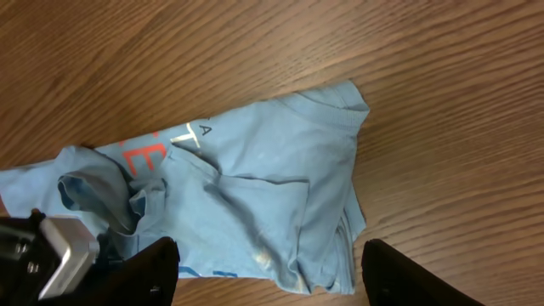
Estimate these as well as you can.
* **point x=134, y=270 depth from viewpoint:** 3 in.
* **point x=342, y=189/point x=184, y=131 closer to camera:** Point x=342, y=189.
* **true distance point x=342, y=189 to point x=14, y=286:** 10 in.
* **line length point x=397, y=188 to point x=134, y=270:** 10 in.
